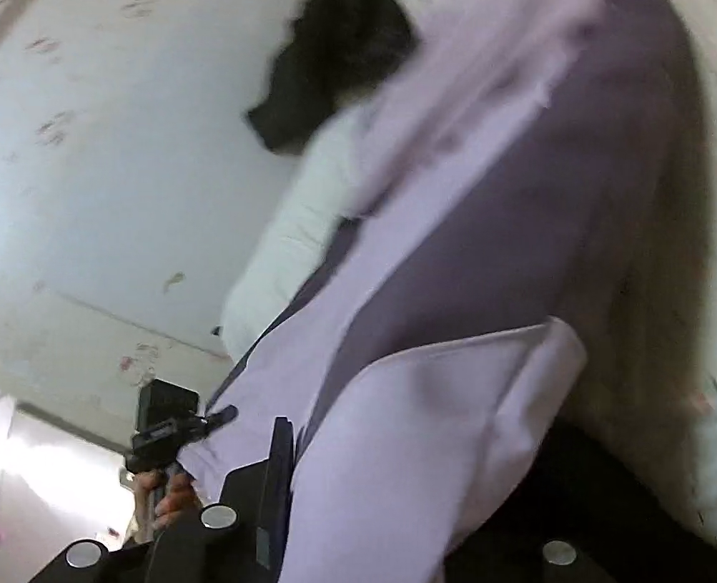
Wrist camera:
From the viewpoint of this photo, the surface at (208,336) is 108.3 centimeters away.
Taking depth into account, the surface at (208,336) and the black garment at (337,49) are 77.3 centimeters apart.
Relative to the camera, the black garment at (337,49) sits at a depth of 87.4 centimeters.
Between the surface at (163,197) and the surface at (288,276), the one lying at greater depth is the surface at (163,197).
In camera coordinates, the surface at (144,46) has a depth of 102.9 centimeters.
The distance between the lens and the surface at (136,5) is 101.3 centimeters.
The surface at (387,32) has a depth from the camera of 82.4 centimeters.
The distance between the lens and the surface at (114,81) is 100.7 centimeters.
